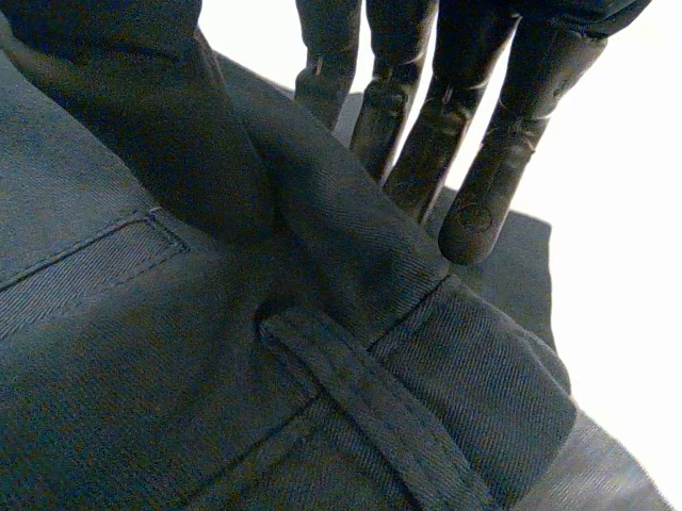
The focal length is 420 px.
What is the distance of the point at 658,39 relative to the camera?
47.7cm
